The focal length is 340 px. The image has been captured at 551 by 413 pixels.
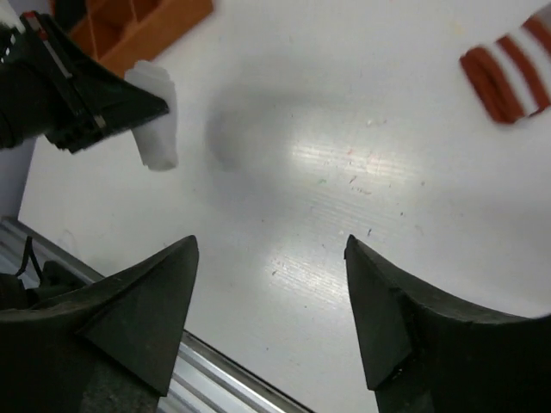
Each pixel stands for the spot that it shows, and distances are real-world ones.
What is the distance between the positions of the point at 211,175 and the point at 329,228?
6.35 inches

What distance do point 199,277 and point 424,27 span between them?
34.7cm

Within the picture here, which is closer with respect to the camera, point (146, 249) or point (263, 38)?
point (263, 38)

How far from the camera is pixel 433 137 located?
0.287m

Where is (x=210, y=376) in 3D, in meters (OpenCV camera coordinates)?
(-0.081, 0.194, 0.379)

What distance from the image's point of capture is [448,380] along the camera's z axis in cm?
6.0

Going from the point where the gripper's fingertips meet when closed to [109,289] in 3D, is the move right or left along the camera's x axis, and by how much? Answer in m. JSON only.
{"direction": "left", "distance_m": 0.040}

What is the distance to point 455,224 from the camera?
274 mm

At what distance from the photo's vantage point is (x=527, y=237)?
0.820ft

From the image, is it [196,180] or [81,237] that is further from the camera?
[81,237]

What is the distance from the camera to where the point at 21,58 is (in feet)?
0.796

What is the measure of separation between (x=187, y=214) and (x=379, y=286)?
1.154 feet

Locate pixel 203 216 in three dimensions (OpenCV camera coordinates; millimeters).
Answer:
(-94, 14, 405)

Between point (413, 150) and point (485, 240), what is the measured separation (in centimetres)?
9.3

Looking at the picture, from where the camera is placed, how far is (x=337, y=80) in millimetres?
334

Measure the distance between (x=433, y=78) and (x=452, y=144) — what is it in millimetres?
61

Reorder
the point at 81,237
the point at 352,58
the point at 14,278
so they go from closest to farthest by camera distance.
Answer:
the point at 352,58 → the point at 14,278 → the point at 81,237

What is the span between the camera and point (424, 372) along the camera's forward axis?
0.067 metres

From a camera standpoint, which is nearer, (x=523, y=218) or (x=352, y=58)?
(x=523, y=218)

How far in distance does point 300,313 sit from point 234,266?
0.091 metres

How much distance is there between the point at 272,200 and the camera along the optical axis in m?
0.360

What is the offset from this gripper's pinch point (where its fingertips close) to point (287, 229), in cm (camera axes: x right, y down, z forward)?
(1.0, 0.7, 20.0)

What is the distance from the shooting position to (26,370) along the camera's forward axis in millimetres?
56

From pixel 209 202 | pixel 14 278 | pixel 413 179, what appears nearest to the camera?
pixel 413 179

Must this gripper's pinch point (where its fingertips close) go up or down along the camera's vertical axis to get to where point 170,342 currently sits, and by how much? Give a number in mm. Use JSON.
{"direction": "down", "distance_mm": 29}

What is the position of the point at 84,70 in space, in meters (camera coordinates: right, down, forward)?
(-0.167, -0.114, 0.283)

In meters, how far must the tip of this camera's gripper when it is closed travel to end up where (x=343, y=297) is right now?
0.189
